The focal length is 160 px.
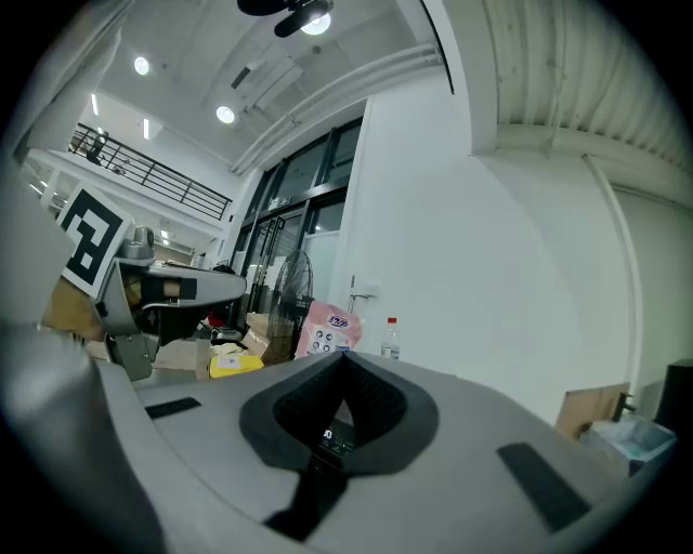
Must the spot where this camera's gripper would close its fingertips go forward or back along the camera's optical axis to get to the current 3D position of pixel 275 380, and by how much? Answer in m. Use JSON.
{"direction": "back", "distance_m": 0.038}

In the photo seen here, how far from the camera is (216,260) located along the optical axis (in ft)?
11.359

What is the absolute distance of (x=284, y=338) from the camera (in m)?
1.408

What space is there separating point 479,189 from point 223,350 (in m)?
2.266

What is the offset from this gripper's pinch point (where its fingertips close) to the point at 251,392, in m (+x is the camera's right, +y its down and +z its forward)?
(-0.034, -0.003, -0.051)

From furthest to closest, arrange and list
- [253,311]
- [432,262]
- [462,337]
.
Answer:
[253,311] > [432,262] > [462,337]

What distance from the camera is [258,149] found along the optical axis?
11.423 feet

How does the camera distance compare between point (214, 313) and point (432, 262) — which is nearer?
point (432, 262)

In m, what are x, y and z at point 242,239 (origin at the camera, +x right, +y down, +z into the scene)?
(-2.596, -0.874, 3.627)

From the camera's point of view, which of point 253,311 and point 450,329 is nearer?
point 450,329

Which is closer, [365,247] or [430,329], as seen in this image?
[430,329]

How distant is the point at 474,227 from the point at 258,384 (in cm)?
121.2

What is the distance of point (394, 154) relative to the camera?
133.3 centimetres

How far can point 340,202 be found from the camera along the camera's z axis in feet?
6.988

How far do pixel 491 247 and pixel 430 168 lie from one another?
792mm

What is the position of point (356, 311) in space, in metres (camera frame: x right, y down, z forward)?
(0.074, 0.263, 1.168)

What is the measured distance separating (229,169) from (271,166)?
5.392 feet

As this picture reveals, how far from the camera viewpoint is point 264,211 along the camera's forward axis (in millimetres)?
3010

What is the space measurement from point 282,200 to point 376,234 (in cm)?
224.9

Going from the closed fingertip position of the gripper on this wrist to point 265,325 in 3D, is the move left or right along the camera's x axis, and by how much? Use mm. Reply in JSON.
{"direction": "left", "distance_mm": 721}

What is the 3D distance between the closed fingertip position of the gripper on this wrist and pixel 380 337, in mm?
1018

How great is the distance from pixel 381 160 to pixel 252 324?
2.085 m

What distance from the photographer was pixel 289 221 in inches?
100.50

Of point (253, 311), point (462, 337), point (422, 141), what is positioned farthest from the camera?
point (253, 311)

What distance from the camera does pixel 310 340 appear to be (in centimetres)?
49.2

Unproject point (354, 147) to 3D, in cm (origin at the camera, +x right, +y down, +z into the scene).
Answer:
(13.3, -211.2, 232.0)

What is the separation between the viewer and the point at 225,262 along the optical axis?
9.913ft
